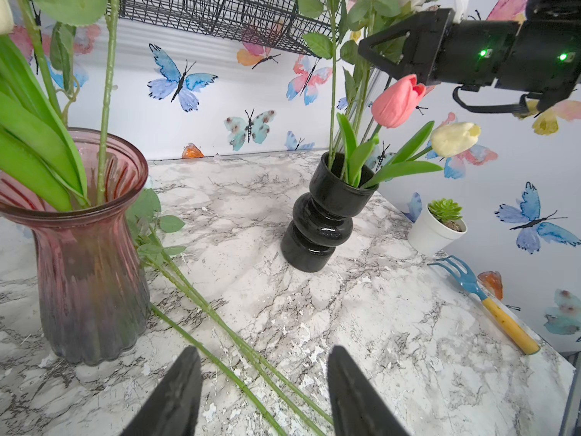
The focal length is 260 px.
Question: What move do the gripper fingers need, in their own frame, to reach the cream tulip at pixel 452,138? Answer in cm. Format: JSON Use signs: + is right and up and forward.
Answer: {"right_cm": 19.8, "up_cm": 2.9, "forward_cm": 20.5}

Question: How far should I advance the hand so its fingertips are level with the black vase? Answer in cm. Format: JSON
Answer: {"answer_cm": 28.5}

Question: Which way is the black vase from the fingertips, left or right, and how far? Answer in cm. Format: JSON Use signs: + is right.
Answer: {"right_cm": 9.7}

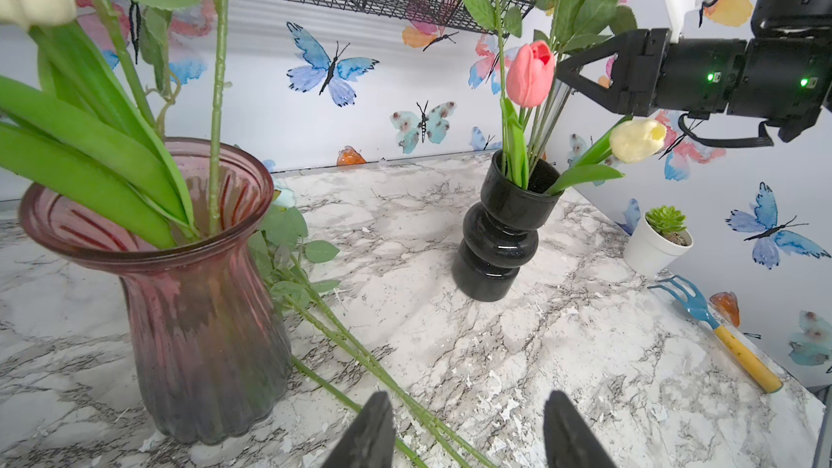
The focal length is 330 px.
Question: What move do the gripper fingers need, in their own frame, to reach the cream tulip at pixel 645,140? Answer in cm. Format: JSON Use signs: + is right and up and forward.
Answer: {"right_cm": 14.7, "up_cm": 2.1, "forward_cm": 19.9}

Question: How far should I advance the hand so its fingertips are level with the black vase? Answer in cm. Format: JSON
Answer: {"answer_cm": 28.8}

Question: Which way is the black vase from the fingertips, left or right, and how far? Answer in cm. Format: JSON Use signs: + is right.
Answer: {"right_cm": 4.8}

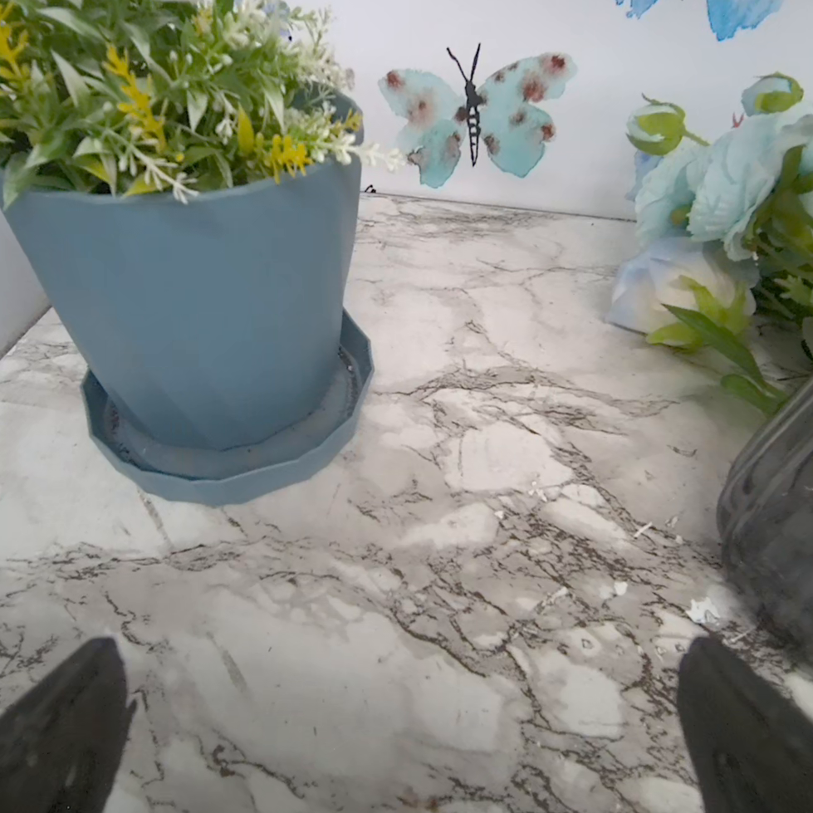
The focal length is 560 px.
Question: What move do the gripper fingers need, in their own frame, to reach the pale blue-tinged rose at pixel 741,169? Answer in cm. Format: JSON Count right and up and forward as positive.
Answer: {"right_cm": 16.2, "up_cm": 3.9, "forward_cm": 20.2}

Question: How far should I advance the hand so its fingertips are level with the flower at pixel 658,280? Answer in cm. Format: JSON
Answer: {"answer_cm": 22.2}

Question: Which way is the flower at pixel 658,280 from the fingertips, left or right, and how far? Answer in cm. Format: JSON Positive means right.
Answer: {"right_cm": 14.5}

